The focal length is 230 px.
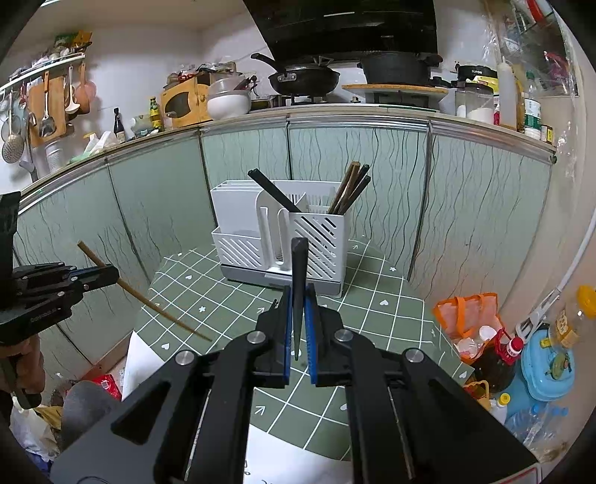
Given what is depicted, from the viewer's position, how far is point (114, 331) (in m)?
0.647

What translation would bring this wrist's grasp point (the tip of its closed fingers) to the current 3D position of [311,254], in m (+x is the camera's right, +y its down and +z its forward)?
(0.024, -0.011, 0.228)

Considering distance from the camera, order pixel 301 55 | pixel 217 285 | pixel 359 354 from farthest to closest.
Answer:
1. pixel 301 55
2. pixel 217 285
3. pixel 359 354

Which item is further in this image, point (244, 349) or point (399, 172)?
point (399, 172)

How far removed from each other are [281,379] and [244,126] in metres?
0.859

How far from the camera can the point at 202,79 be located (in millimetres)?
937

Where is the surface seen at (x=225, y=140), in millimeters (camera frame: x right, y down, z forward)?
(-282, -394, 836)

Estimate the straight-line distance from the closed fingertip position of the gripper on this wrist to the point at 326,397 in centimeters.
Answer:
20.0

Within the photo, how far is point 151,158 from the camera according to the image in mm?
711

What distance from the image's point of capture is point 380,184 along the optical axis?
645 millimetres

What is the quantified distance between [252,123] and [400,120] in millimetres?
506

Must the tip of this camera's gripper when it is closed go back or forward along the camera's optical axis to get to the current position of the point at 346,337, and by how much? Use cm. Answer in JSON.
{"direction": "back", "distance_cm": 5.1}

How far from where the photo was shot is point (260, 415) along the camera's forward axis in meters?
0.218

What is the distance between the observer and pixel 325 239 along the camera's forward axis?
0.335m

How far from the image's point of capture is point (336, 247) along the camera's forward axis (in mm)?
336

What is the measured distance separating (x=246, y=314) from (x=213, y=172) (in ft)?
2.515

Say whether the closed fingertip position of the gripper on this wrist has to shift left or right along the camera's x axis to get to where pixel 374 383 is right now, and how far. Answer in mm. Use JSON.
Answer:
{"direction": "right", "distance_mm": 22}

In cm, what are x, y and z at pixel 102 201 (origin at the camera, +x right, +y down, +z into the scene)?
(-65.8, -12.4, 56.7)

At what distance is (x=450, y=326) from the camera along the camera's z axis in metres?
0.517

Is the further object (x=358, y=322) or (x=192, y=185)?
(x=192, y=185)

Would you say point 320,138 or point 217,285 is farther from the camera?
point 320,138

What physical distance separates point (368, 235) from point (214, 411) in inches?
29.57

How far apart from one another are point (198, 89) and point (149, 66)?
1.626ft

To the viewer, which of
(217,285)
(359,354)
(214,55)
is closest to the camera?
(359,354)

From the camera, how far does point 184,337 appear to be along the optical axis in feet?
1.063

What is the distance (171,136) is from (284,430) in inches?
38.65

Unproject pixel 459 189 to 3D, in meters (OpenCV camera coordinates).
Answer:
(0.460, -0.135, 0.513)
